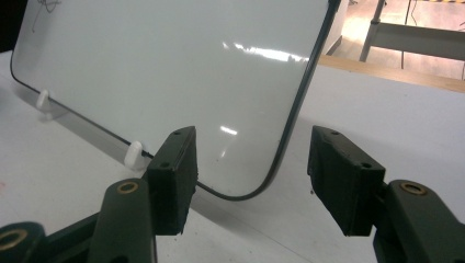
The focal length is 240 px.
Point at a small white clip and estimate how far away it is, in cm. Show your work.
Position in the image: (134, 161)
Edges: (134, 141), (134, 170)
Span in pixels = 170 - 141 = 29 px
True span ≈ 2.4 cm
Distance = focal length · true span / span in pixels = 240 · 2.4 / 29 = 19.9 cm
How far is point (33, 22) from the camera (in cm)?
31.2
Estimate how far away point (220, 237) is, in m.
0.171
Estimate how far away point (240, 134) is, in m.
0.164
